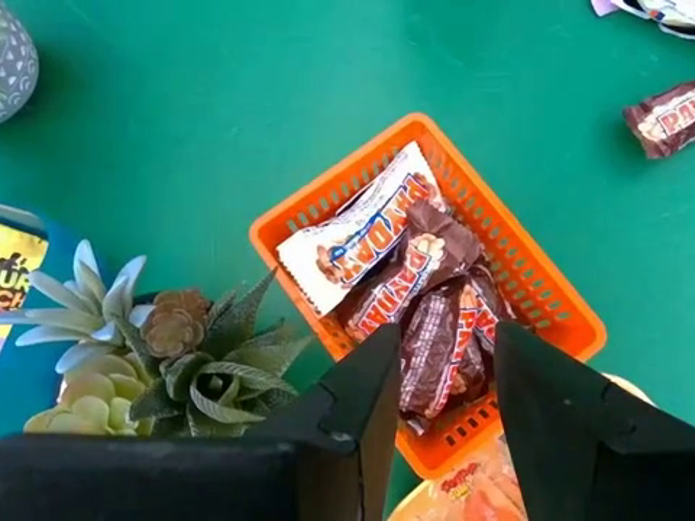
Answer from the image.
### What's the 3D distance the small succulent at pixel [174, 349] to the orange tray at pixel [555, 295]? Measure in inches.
The direct distance between the small succulent at pixel [174, 349] and the orange tray at pixel [555, 295] works out to 6.9 in.

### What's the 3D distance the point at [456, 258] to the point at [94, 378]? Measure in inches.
The direct distance between the point at [456, 258] and the point at [94, 378] works out to 6.8 in.

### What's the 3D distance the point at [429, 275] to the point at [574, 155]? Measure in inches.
The direct distance between the point at [429, 275] and the point at [574, 155] works out to 5.6 in.

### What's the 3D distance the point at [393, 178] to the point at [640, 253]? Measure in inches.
The direct distance between the point at [393, 178] and the point at [640, 253] works out to 6.5 in.

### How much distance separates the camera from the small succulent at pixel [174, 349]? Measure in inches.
Looking through the camera, the small succulent at pixel [174, 349] is about 7.4 in away.

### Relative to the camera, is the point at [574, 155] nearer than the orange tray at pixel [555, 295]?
no

